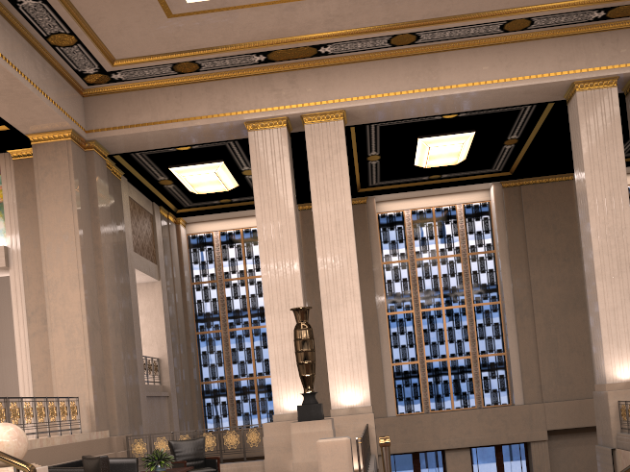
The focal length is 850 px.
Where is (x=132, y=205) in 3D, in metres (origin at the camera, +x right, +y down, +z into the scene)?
(-3.99, -0.65, 18.85)

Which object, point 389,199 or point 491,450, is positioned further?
point 389,199

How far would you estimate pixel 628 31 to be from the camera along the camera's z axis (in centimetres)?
1532

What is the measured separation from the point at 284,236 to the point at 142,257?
500 centimetres

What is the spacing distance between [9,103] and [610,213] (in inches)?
397

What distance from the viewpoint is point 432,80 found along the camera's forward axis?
15.4 m

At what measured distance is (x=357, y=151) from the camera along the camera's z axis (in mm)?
18707

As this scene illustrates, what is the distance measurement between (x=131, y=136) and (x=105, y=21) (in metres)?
2.69

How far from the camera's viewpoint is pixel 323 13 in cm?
1410

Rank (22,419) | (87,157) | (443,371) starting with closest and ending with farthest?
(22,419) → (87,157) → (443,371)

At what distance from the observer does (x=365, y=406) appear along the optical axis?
14.6 metres

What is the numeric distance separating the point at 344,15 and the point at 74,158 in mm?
5226

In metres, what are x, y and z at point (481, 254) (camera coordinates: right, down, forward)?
(4.34, 0.49, 22.34)

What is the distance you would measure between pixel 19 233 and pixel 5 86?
3457 millimetres

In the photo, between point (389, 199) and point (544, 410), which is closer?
point (544, 410)

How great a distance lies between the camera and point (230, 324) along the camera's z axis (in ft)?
73.8

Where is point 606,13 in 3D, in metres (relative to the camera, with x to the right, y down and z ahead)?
(4.85, -3.63, 14.97)

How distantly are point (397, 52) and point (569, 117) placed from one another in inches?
132

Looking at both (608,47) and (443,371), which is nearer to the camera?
(608,47)

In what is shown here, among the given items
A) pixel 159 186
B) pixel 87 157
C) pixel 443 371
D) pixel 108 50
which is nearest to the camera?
pixel 108 50

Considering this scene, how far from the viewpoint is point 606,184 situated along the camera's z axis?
15030mm

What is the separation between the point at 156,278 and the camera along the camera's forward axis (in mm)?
19976

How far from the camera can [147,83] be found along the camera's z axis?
1579 cm
